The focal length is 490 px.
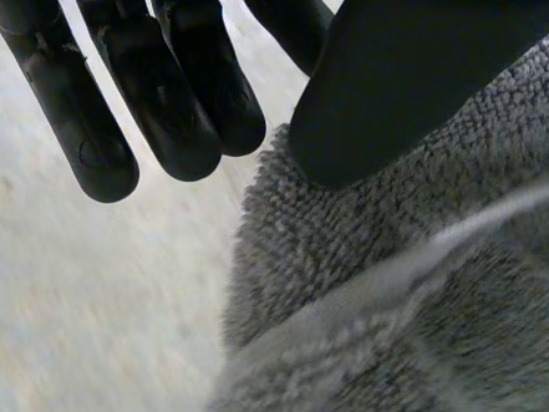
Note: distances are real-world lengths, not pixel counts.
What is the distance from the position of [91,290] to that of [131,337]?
71 millimetres

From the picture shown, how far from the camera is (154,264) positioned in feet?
1.864

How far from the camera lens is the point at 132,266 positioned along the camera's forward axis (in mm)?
563

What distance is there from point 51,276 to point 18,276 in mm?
37

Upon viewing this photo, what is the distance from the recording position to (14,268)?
21.23 inches

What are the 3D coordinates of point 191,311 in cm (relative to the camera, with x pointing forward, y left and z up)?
(55.4, 9.5, -12.0)

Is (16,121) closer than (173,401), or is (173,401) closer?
(173,401)

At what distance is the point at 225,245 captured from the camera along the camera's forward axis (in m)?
0.594

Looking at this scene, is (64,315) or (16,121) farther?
(16,121)

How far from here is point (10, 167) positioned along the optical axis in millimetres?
589

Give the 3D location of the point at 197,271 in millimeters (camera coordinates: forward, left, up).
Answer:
(572, 91, -77)

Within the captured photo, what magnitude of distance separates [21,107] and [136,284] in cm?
29.4

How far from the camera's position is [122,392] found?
0.507 metres

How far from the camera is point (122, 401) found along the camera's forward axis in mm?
504

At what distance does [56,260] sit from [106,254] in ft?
0.184

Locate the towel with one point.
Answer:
(443,356)

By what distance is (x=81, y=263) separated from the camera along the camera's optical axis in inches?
21.84
